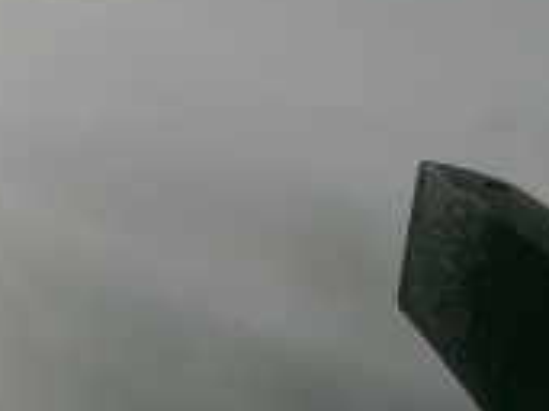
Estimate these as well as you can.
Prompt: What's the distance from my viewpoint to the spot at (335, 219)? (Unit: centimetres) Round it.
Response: around 14 cm

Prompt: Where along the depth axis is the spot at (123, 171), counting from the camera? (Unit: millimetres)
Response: around 149 mm

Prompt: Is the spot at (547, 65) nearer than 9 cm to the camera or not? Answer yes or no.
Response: no

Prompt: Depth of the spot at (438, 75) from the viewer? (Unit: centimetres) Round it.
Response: around 16 cm

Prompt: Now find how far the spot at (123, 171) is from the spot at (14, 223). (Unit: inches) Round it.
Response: around 1 in

